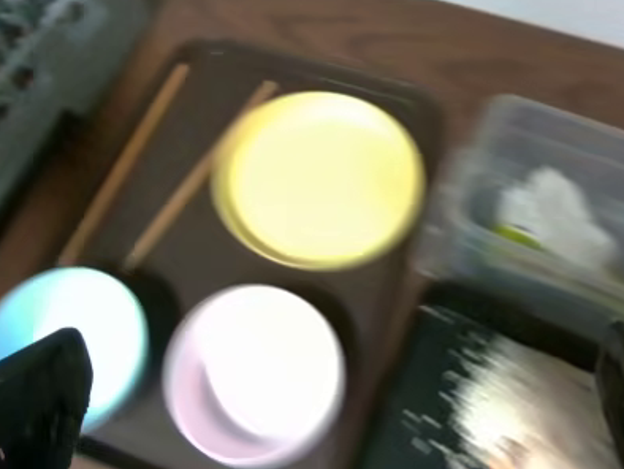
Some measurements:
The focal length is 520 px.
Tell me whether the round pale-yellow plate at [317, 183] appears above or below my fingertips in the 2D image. above
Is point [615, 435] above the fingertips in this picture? no
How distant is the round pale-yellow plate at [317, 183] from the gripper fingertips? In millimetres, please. 389
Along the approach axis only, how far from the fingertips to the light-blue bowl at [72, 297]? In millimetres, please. 259
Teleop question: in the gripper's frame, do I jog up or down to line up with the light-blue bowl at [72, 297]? down
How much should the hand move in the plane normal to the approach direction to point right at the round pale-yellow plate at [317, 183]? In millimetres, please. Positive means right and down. -17, 129
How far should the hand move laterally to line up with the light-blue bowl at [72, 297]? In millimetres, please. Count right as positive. -209
